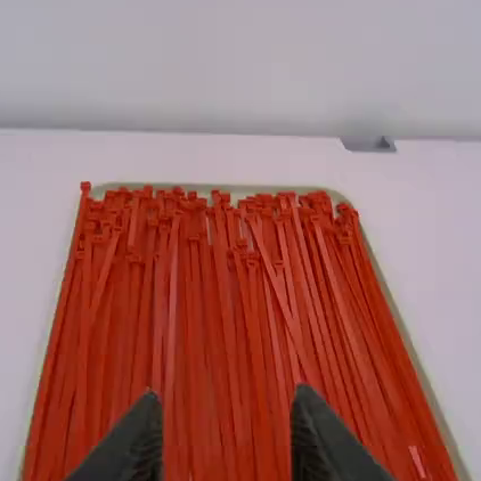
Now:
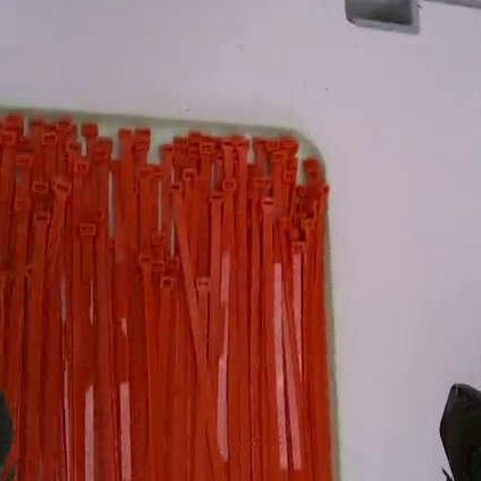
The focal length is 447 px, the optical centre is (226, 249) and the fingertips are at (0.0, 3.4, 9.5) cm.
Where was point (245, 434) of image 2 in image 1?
[328, 347]
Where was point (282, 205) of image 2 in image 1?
[326, 223]
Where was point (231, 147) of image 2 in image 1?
[285, 197]
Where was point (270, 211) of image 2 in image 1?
[318, 223]
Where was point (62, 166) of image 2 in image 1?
[176, 209]
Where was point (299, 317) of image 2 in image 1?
[357, 283]
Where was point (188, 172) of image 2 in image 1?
[257, 210]
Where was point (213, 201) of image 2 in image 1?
[277, 222]
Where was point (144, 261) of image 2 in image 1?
[234, 250]
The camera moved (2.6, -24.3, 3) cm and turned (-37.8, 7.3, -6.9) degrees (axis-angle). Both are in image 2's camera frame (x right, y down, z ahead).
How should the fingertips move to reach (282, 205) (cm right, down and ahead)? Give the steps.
Same point in image 1: (326, 223)
Lens distortion: small
Without the rotation = (326, 223) rotated by (37.8, -7.3, 6.9) degrees = (311, -120)
Disparity in y = -120 - 205 = -325 px
Pixels from centre = -120 - 249 = -369 px
Depth = (focal length · move down - pixels from centre · move ahead) / disparity = (447 · (-24.3) - (-369) · 3) / (-325) = (-10862.1 - (-1107)) / (-325) = -9755.1 / (-325) = 30.0 cm
Right of the camera = (x - centre x) · depth / focal length = (282 - 226) · 30.0 / 447 = 3.8 cm
Down from the camera = (y - centre y) · depth / focal length = (205 - 249) · 30.0 / 447 = -3.0 cm
Offset = (right, down, depth) - fingertips = (3.8, -3.0, 30.0) - (0.0, 3.4, 9.5) = (3.8, -6.4, 20.5) cm
If I closed now, would that point be between the fingertips? no
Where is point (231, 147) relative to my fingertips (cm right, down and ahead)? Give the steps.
Same point in image 1: (285, 197)
Lens distortion: small
Without the rotation = (285, 197) rotated by (37.8, -7.3, 6.9) degrees = (268, -177)
Disparity in y = -177 - 147 = -324 px
Pixels from centre = -177 - 249 = -426 px
Depth = (focal length · move down - pixels from centre · move ahead) / disparity = (447 · (-24.3) - (-426) · 3) / (-324) = (-10862.1 - (-1278)) / (-324) = -9584.1 / (-324) = 29.6 cm
Right of the camera = (x - centre x) · depth / focal length = (231 - 226) · 29.6 / 447 = 0.3 cm
Down from the camera = (y - centre y) · depth / focal length = (147 - 249) · 29.6 / 447 = -6.8 cm
Offset = (right, down, depth) - fingertips = (0.3, -6.8, 29.6) - (0.0, 3.4, 9.5) = (0.3, -10.2, 20.1) cm
If I closed now, would that point be between the fingertips? no
